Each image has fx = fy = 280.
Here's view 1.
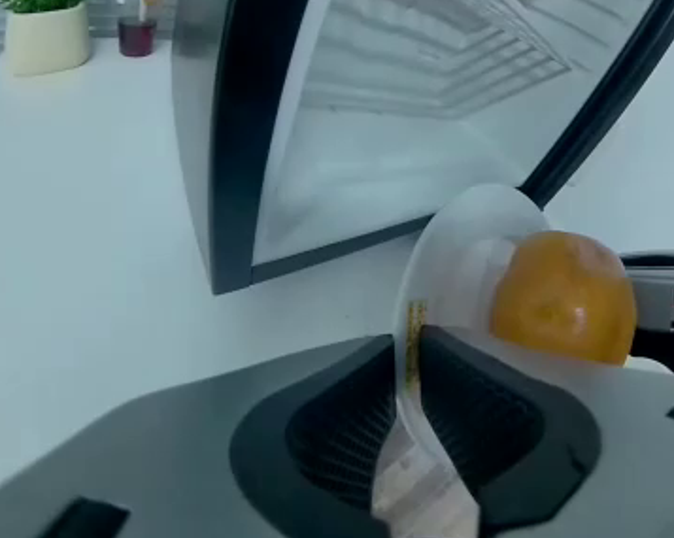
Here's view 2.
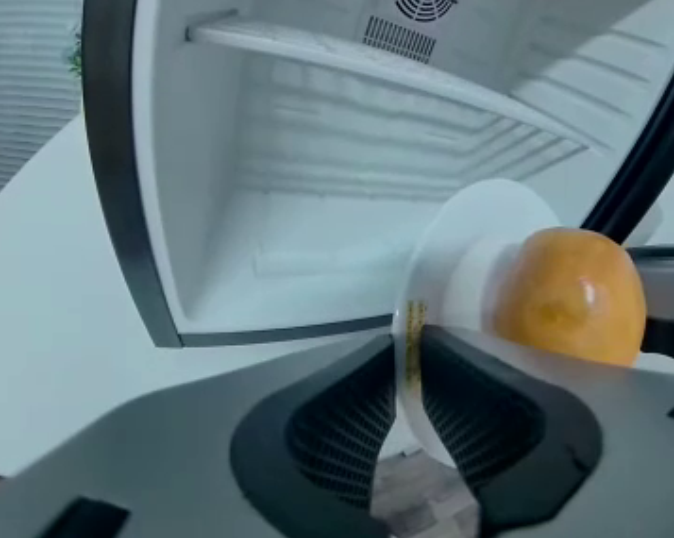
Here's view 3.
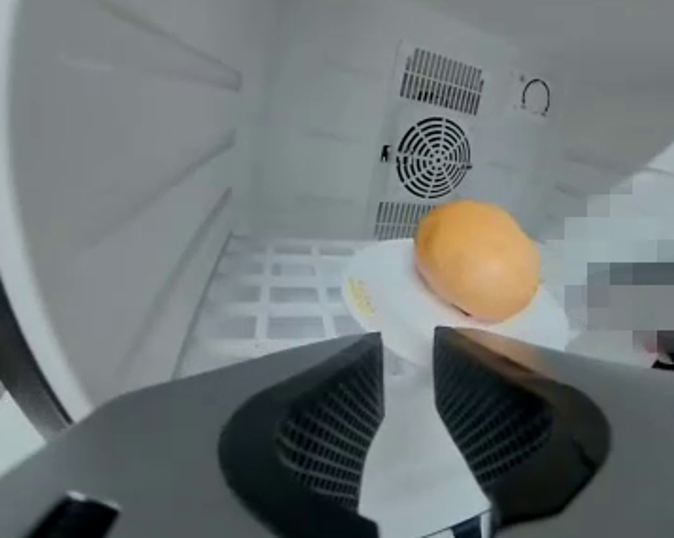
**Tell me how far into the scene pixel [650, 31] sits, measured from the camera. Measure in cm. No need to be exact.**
7 cm

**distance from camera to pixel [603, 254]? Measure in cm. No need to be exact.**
22 cm

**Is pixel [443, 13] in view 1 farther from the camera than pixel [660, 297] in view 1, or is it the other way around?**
pixel [443, 13] in view 1

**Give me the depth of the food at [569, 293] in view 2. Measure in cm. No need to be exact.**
10 cm

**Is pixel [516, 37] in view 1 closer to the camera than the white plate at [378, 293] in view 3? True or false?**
false

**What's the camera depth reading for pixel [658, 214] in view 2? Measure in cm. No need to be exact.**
21 cm

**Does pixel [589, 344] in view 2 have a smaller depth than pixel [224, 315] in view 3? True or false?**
true

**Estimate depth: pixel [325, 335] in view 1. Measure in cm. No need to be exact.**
20 cm

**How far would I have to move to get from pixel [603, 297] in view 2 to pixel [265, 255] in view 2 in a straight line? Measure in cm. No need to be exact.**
23 cm

